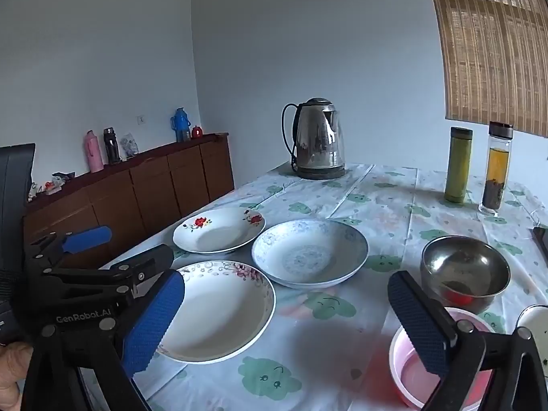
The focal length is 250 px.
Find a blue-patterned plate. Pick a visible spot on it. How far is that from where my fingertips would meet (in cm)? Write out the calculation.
Where the fingertips would meet: at (287, 268), depth ≈ 12.9 cm
Blue-patterned plate: at (299, 253), depth ≈ 39.5 cm
Forward = object depth − fingertip depth = 39.5 − 12.9 = 26.6 cm
Right of the fingertips ≈ 2.2 cm
Down from the fingertips ≈ 4.9 cm
Straight-line distance = √(forward² + right² + down²) = √(26.6² + 2.2² + 4.9²) = 27.1 cm
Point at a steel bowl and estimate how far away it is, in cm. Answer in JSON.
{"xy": [466, 272], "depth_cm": 25.1}
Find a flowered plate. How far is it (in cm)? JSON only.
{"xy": [225, 229], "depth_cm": 48.7}
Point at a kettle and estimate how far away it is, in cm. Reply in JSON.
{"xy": [319, 158], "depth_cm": 74.7}
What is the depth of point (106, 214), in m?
1.537
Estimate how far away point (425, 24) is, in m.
1.256
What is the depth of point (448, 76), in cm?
137.0
